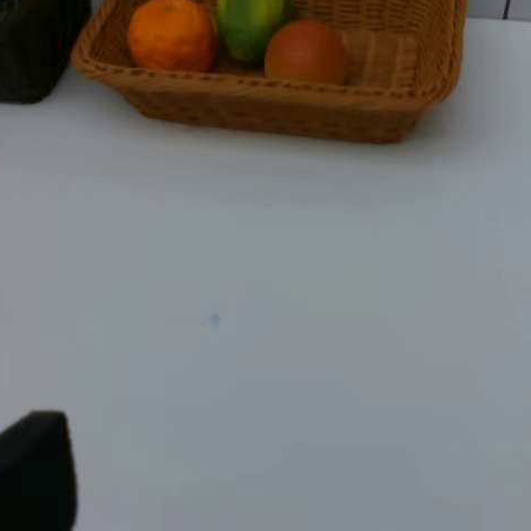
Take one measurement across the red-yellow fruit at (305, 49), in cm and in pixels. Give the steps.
Actual span ≈ 6.1 cm
Endpoints: (268, 47), (346, 53)
Span in pixels = sqrt((346 - 268)^2 + (53 - 47)^2) = 78 px
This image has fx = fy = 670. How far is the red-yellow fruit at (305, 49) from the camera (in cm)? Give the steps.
Depth = focal length * actual span / span in pixels = 670 * 6.1 / 78 = 52.4 cm
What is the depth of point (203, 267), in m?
0.469
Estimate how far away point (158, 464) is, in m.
0.383
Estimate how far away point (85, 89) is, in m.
0.600
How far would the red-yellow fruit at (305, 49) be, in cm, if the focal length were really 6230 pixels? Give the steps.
Depth = focal length * actual span / span in pixels = 6230 * 6.1 / 78 = 487.2 cm
